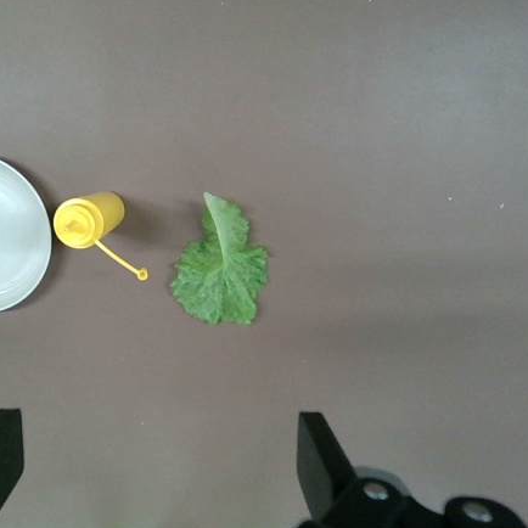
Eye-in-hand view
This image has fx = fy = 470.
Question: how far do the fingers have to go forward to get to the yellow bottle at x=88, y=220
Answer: About 27.4 cm.

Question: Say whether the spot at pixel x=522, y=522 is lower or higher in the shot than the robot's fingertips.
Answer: Lower.

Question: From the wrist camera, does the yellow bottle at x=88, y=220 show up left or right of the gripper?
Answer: Left.

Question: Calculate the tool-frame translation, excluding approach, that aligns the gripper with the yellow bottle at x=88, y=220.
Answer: Left 8.4 cm / up 5.6 cm.

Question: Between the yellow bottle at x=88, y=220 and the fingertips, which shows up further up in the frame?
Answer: The yellow bottle at x=88, y=220.

